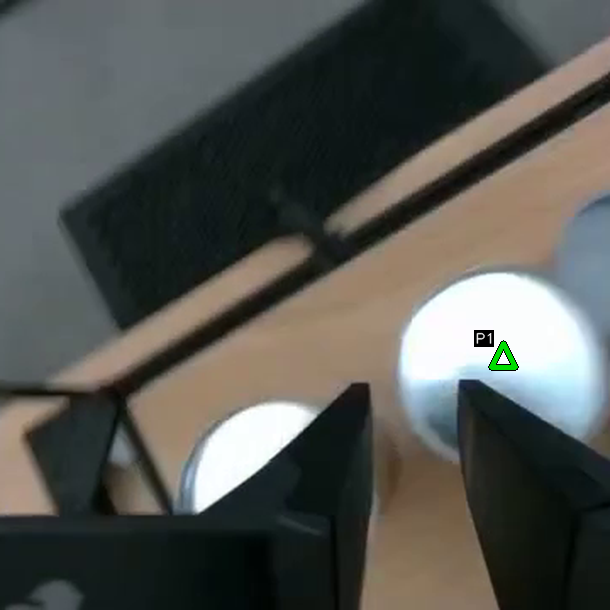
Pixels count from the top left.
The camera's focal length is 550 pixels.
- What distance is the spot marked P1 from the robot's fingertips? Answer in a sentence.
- Distance is 8.0cm.
